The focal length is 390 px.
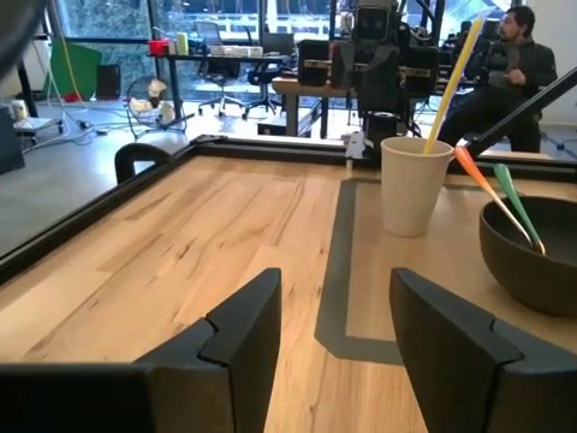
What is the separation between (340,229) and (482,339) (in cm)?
43.8

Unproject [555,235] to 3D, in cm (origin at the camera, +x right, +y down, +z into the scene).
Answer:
(28.5, 2.0, 40.1)

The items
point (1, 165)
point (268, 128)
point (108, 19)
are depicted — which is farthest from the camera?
point (108, 19)

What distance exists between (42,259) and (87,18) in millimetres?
4807

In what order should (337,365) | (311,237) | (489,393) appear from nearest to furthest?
(489,393)
(337,365)
(311,237)

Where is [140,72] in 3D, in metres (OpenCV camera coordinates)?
(-1.647, -1.596, 4.383)

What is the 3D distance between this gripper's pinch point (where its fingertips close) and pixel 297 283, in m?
0.29

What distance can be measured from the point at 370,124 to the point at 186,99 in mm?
4218

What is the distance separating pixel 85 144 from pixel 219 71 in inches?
61.92

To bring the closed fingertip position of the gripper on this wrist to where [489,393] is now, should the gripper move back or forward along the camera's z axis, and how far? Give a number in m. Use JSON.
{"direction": "back", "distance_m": 0.050}

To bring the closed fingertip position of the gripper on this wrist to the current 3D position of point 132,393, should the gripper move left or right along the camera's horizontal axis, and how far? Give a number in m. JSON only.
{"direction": "left", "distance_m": 0.029}

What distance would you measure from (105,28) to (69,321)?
15.793ft

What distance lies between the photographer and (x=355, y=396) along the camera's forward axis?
27.5 centimetres

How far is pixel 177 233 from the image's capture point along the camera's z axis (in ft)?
1.61

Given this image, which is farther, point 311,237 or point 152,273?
point 311,237

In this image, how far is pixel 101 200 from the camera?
54.8 centimetres

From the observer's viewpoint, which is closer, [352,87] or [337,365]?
[337,365]

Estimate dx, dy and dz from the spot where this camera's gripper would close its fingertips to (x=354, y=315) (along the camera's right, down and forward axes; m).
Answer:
(0.045, 0.070, 0.240)

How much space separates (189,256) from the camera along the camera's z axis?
0.44m

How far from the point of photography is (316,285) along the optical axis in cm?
39.1

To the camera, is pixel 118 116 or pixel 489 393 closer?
pixel 489 393

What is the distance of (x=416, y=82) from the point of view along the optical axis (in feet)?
1.73

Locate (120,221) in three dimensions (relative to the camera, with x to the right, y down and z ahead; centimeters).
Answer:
(-22.0, 0.7, 51.9)

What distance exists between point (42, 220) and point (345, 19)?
2.55 metres

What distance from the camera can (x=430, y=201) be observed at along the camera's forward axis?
460mm

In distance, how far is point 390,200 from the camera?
0.47 metres

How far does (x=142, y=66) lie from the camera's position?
4.36 metres
